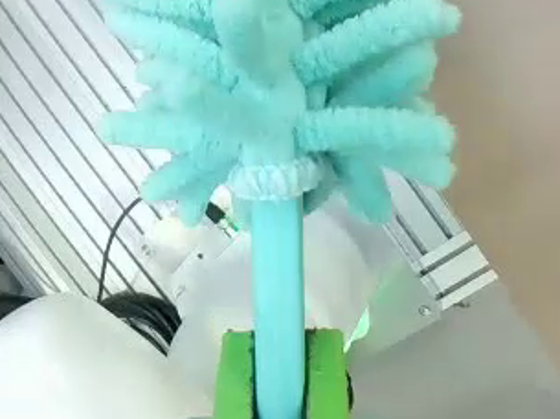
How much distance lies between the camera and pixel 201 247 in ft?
2.196

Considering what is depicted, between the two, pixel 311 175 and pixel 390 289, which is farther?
pixel 390 289

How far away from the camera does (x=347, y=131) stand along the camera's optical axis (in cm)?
10.9

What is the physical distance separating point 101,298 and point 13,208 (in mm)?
149

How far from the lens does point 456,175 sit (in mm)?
459

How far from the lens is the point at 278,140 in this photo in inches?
4.31

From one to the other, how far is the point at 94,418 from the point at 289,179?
0.219 metres

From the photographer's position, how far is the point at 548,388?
1.432m

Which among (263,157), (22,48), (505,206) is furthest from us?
(22,48)

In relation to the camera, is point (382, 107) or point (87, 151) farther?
point (87, 151)

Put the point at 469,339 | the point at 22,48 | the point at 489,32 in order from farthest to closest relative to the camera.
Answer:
the point at 469,339 > the point at 22,48 > the point at 489,32

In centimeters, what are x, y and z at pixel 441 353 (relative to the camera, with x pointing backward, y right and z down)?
(-147.5, 37.2, 33.3)

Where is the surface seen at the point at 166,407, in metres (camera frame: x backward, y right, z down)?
(-0.305, -0.054, 0.095)

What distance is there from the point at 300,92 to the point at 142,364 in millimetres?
239

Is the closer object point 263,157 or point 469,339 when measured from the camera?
point 263,157

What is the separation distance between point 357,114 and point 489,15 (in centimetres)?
35.0

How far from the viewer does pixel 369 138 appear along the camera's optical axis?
0.109 metres

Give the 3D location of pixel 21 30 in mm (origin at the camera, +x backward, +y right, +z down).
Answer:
(-667, -282, -195)

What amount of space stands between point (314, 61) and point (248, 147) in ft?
0.059

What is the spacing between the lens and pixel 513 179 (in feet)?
1.470

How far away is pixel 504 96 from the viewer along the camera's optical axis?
431 mm

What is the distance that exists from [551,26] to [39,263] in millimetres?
611

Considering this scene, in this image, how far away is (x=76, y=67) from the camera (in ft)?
2.174
